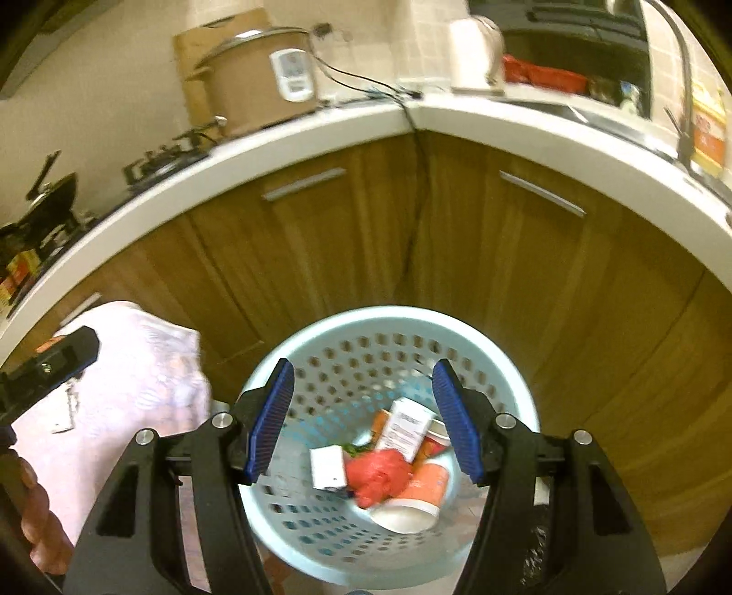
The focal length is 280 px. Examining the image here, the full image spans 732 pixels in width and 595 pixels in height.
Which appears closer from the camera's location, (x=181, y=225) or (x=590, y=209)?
(x=590, y=209)

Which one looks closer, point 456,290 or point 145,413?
point 145,413

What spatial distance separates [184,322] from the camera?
1.541ft

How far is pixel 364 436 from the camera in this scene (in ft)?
1.30

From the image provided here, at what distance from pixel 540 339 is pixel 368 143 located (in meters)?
0.46

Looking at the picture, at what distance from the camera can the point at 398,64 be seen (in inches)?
30.89

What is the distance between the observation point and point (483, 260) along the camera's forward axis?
1.643 ft

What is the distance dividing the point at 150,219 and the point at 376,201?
406 mm

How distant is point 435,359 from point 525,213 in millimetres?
255

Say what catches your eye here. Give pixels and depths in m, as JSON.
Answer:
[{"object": "small white box", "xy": [327, 467], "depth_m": 0.292}, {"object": "light blue perforated waste basket", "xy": [462, 330], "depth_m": 0.261}, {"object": "orange-and-white cup", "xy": [419, 499], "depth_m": 0.269}, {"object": "crumpled red bag", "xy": [378, 474], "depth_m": 0.274}, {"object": "white carton", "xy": [405, 428], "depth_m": 0.342}, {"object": "wooden kitchen cabinets", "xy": [320, 256], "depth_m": 0.540}]

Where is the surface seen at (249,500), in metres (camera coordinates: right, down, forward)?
(-0.096, 0.165, 0.172)

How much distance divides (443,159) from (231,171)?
0.36 meters

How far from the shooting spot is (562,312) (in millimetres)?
358

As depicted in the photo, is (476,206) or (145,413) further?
(476,206)

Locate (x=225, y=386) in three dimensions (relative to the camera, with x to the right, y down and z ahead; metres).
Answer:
(-0.345, 0.216, 0.609)

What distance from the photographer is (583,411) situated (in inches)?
14.19

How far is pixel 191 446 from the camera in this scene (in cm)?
6.4

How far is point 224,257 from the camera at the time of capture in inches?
17.51
